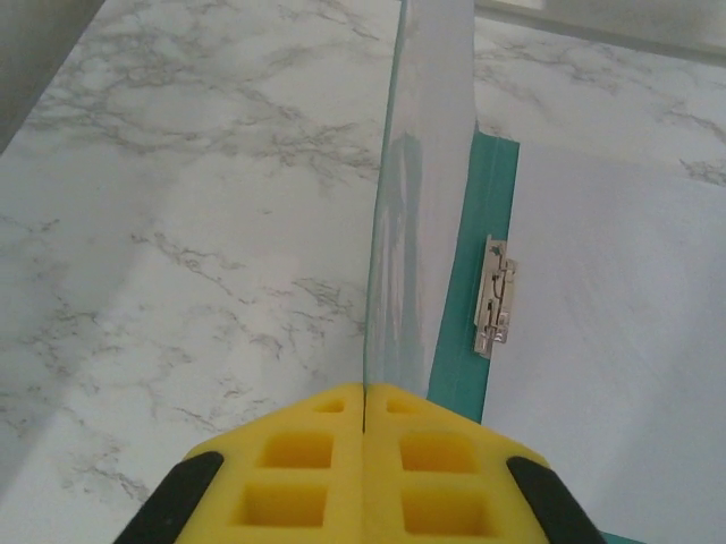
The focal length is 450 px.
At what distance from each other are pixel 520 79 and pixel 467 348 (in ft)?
0.903

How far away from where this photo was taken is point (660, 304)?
35.0cm

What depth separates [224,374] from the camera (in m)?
0.321

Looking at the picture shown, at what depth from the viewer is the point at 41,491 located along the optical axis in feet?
0.951

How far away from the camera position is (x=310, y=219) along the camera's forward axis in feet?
1.211

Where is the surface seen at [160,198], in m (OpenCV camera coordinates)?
(-0.169, -0.060, 0.372)

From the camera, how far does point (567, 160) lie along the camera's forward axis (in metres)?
0.398

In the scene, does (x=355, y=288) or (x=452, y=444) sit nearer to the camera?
(x=452, y=444)

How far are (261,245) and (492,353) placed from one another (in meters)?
0.199

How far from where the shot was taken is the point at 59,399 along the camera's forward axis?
31.1cm

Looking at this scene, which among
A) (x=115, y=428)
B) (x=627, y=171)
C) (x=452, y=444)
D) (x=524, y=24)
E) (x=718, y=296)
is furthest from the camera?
(x=524, y=24)

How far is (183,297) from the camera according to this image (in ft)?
1.120

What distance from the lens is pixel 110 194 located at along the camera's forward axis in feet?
1.222

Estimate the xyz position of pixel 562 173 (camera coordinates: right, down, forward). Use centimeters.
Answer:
(17.9, -8.6, 39.3)

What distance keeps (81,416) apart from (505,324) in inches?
12.36

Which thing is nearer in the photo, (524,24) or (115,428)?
(115,428)

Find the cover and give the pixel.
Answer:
(419, 204)

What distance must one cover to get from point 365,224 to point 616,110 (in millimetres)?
272
